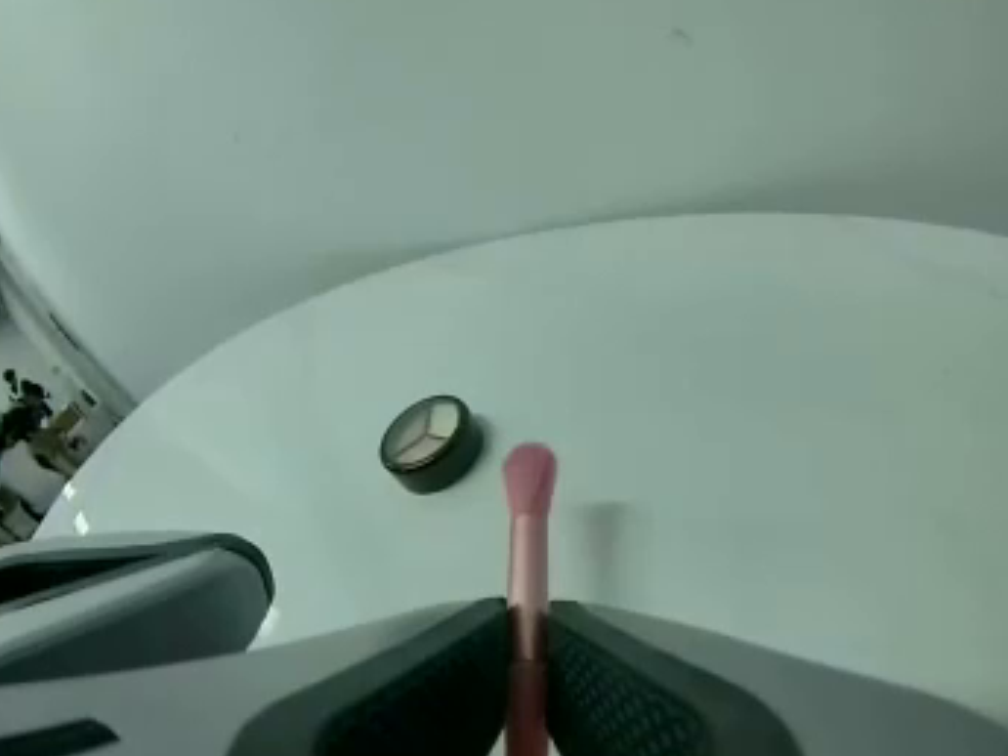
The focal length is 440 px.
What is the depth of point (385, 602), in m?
0.16
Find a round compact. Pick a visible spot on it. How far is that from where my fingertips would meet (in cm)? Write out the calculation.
Where the fingertips would meet: at (508, 593), depth ≈ 10.7 cm
Round compact: at (435, 441), depth ≈ 19.8 cm
Ahead = object depth - fingertip depth = 19.8 - 10.7 = 9.1 cm
Right of the fingertips ≈ -3.9 cm
Down from the fingertips ≈ -2.8 cm
Straight-line distance = √(ahead² + right² + down²) = √(9.1² + (-3.9)² + (-2.8)²) = 10.3 cm
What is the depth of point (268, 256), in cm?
57.8
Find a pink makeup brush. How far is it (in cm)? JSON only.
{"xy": [531, 467], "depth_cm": 13.5}
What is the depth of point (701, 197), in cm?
30.9
